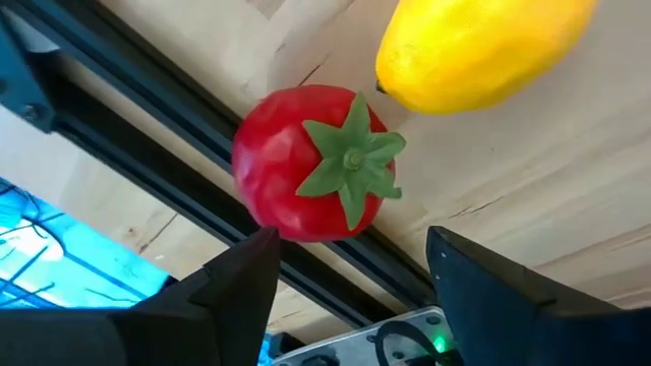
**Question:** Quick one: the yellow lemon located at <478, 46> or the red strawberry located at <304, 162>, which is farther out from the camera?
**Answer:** red strawberry

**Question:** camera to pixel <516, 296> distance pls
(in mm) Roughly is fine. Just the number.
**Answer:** 63

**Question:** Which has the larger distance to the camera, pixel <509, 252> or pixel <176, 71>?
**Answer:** pixel <509, 252>

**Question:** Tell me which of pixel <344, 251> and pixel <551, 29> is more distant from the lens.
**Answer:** pixel <344, 251>

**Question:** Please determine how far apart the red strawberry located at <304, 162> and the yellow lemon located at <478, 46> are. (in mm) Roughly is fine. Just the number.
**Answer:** 65

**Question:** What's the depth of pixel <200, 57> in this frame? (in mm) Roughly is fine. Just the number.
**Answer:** 162

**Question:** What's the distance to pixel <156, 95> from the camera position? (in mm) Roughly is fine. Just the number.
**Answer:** 157

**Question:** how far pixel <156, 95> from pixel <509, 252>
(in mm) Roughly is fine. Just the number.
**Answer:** 221

